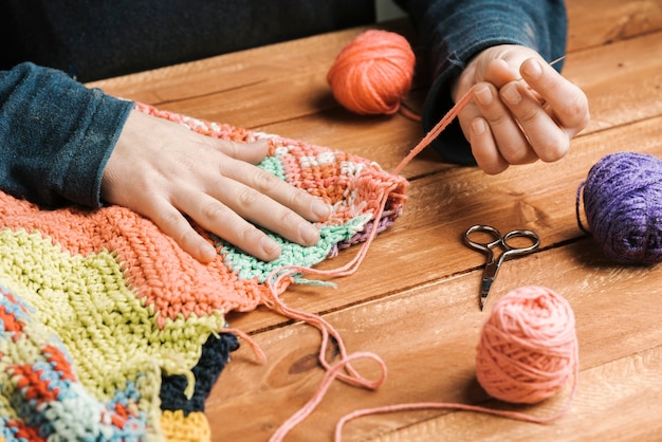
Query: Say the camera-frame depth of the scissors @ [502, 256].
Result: It's roughly 84 cm from the lens.
